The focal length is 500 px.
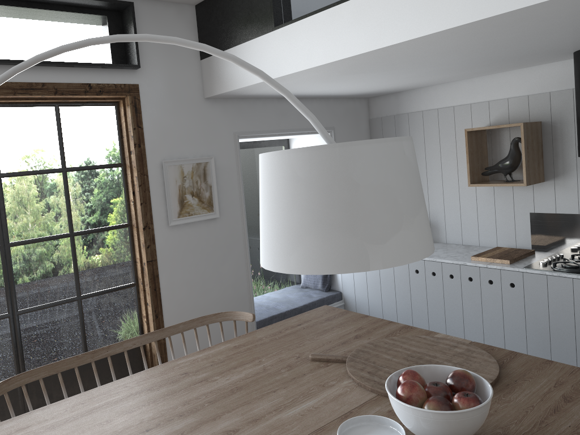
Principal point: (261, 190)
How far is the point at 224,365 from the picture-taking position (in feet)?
7.42

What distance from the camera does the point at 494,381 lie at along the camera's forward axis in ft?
6.06

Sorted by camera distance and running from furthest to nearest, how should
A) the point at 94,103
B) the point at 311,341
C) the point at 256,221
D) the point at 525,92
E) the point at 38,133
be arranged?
the point at 256,221 > the point at 525,92 > the point at 94,103 > the point at 38,133 > the point at 311,341

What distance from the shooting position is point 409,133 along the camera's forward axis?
4.63 m

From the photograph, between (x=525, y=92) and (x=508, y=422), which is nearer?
(x=508, y=422)

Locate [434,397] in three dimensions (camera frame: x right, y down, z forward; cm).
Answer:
(52, 61, 148)

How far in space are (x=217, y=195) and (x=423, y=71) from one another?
174 centimetres

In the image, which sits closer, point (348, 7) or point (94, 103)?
point (348, 7)

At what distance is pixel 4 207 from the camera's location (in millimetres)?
3090

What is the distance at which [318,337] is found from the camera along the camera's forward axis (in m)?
2.49

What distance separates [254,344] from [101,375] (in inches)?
60.8

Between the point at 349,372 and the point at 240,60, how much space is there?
136 cm

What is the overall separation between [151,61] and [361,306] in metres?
2.80

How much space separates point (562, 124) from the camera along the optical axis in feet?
11.9

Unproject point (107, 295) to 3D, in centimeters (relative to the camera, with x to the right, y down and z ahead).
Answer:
(-107, 73, 349)

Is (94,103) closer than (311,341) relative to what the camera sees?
No

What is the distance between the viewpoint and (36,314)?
10.5 ft

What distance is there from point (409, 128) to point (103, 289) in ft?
9.83

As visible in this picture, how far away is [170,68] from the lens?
11.9ft

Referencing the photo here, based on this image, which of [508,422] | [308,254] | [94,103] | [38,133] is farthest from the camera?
[94,103]

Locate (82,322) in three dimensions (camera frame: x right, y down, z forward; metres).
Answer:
(-1.20, 0.89, 3.38)

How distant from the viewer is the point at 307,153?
1.14 metres

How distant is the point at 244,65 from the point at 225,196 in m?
2.67
